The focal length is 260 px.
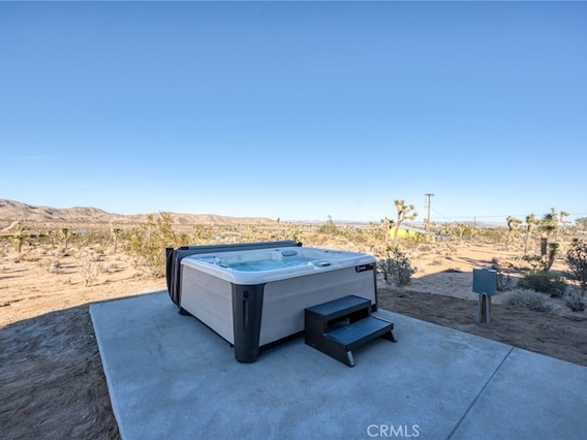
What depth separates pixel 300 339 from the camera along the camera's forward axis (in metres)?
3.45

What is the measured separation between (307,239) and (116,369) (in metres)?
19.9

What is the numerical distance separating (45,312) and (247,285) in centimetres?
509

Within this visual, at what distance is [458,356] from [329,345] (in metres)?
1.51

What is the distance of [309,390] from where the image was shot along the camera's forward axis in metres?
2.38

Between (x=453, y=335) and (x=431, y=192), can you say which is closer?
(x=453, y=335)

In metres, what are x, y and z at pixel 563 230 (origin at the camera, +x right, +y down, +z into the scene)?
(32.25, 1.26, 31.47)

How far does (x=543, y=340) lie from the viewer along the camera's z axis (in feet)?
12.1

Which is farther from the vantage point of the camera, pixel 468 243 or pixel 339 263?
pixel 468 243

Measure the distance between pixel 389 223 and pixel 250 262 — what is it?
18.5 meters

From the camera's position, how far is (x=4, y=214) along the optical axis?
57.8 metres

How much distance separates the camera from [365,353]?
3.08 m

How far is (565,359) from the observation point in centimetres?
310

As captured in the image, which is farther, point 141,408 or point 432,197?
point 432,197

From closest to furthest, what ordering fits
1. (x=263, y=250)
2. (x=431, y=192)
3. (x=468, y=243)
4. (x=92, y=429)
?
(x=92, y=429) < (x=263, y=250) < (x=468, y=243) < (x=431, y=192)

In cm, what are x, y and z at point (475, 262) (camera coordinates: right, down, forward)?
(926, 217, 1328)

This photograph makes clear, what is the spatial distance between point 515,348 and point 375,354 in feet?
5.88

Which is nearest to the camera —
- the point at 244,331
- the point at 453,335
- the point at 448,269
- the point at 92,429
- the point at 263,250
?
the point at 92,429

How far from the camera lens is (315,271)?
3402 millimetres

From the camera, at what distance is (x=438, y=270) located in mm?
10561

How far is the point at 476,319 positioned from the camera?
14.6 ft

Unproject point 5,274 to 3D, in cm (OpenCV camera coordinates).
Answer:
(-1063, 199, 920)

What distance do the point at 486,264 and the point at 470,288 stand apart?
262 inches
